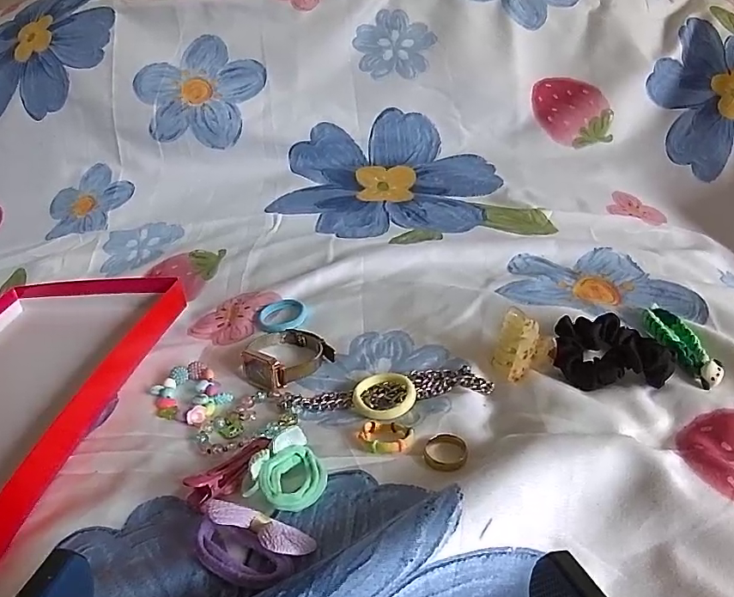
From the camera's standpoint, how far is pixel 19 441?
0.297 m

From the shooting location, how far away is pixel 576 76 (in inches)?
25.85

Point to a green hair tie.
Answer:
(291, 478)

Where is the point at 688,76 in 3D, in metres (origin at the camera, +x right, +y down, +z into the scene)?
(0.461, -0.339, 0.612)

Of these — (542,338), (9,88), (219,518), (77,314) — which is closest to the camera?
(219,518)

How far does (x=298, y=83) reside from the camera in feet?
2.262

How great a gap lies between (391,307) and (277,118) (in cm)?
40.4

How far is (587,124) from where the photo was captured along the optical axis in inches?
25.90

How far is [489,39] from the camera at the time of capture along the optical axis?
0.663 meters

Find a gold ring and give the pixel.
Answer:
(445,452)

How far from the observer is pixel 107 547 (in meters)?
0.211

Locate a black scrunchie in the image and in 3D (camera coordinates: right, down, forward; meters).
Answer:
(613,349), at (0.157, 0.026, 0.310)

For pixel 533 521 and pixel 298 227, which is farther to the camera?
pixel 298 227

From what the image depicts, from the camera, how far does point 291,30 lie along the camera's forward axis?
669 millimetres

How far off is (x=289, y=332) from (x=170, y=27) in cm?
53.8

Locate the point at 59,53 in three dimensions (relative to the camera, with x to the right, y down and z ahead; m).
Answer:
(-0.441, -0.397, 0.644)

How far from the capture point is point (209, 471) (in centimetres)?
25.1

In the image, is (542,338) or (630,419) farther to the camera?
(542,338)

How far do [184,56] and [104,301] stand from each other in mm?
410

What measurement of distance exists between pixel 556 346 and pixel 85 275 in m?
0.533
